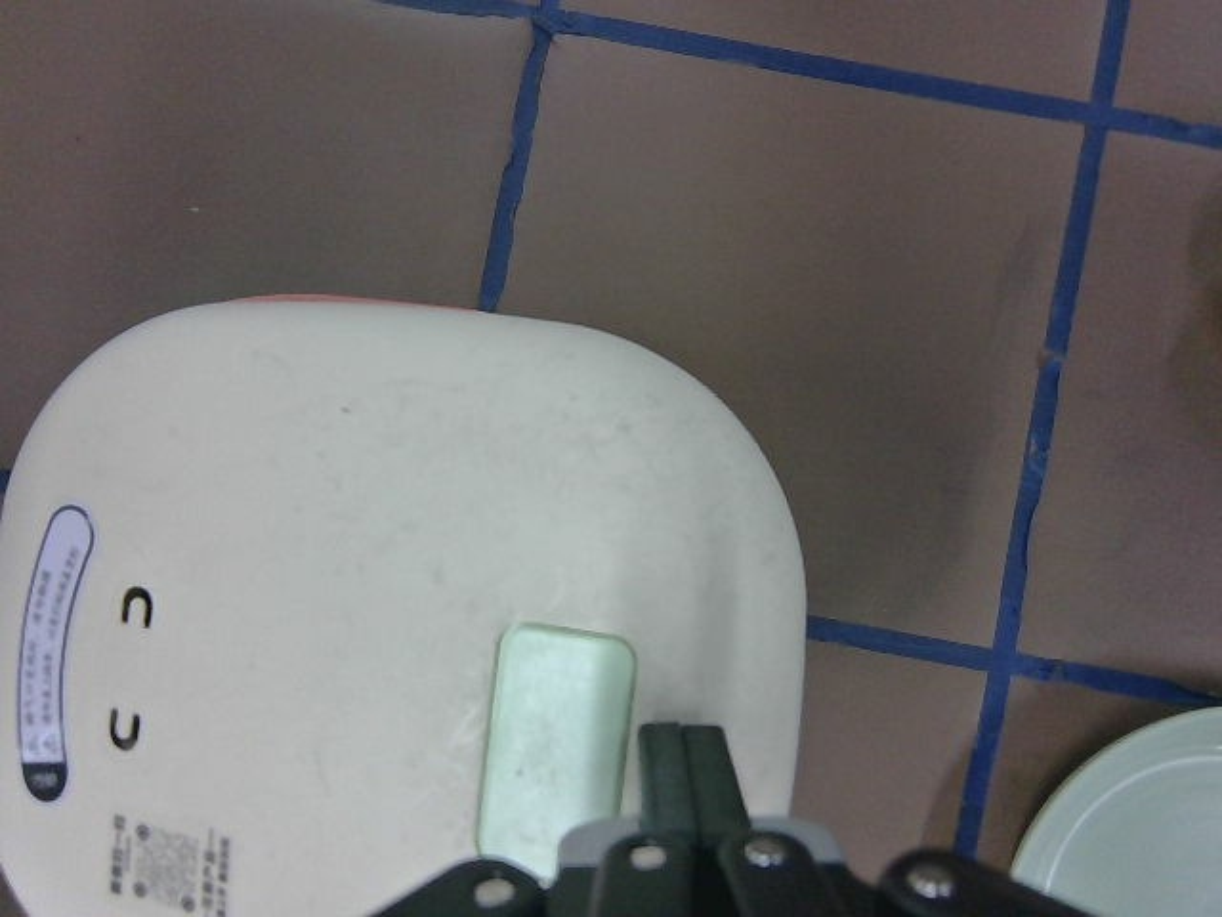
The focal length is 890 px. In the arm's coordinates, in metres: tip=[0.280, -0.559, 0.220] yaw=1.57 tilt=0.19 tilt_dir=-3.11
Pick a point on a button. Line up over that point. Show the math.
Button: pixel (556, 736)
Going straight down, the gripper lands at: (649, 631)
Error right in the picture ~ -0.025 m
Error up in the picture ~ 0.001 m
Picture right, in the arm's axes = (cos(yaw), sin(yaw)) = (cos(1.57), sin(1.57)) = (0.001, 1.000)
Picture up, in the arm's axes = (-sin(yaw), cos(yaw)) = (-1.000, 0.001)
Move = error right * picture right + error up * picture up = -0.025 * (0.001, 1.000) + 0.001 * (-1.000, 0.001) = (-0.001, -0.025) m
New position = tip + move = (0.280, -0.559) + (-0.001, -0.025) = (0.279, -0.584) m
Distance to move = sqrt((-0.001)**2 + (-0.025)**2) = 0.025 m
Lined up to begin with (within 0.02 m)? 0.025 >= 0.02, so no
